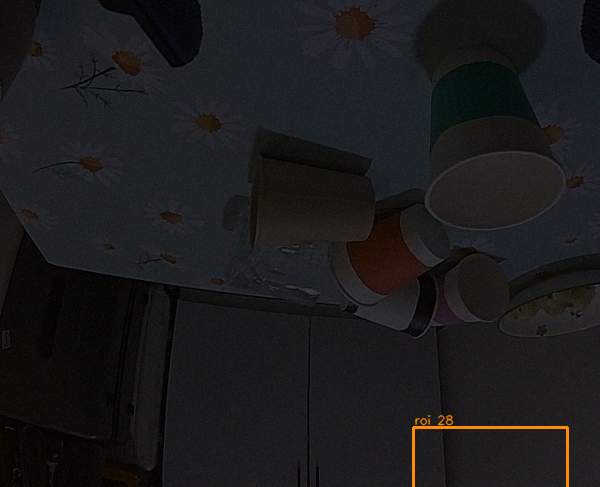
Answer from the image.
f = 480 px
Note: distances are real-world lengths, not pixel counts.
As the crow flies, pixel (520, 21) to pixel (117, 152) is 32cm.
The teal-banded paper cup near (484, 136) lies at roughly 21cm from the camera.
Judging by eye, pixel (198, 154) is 36cm from the camera.
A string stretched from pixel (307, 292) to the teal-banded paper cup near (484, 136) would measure 25cm.
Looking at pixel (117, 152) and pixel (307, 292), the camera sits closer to pixel (117, 152).
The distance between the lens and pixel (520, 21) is 23cm.
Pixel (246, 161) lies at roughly 37cm from the camera.
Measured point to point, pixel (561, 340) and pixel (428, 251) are 92cm apart.
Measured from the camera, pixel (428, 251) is 38cm away.
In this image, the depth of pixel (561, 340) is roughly 106cm.
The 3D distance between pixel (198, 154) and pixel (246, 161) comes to 4cm.
